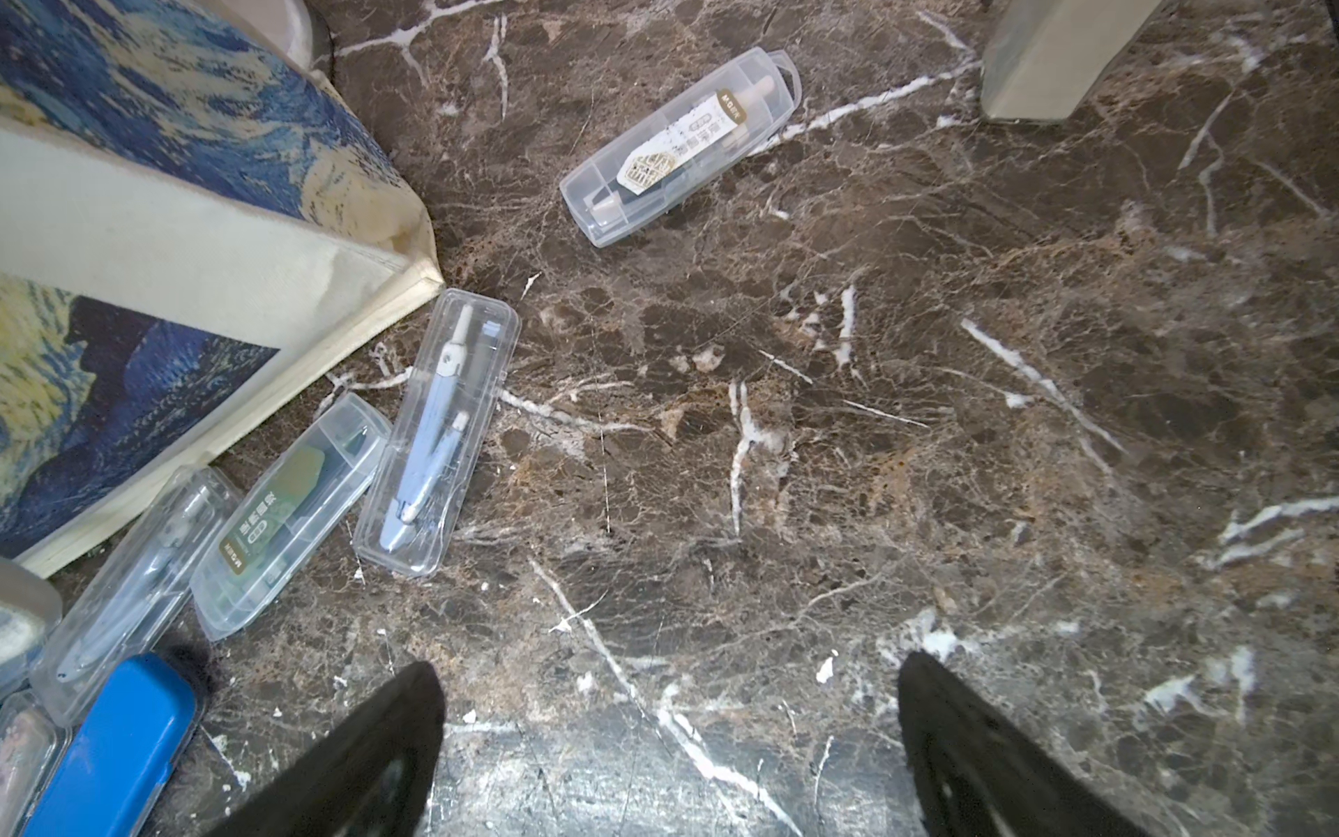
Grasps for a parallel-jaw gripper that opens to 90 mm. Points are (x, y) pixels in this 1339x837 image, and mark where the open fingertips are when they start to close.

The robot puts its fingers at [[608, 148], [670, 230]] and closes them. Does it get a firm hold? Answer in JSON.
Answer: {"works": true}

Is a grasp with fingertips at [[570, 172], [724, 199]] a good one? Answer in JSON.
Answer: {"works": true}

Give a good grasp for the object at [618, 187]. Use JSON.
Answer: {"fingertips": [[676, 82], [696, 233]]}

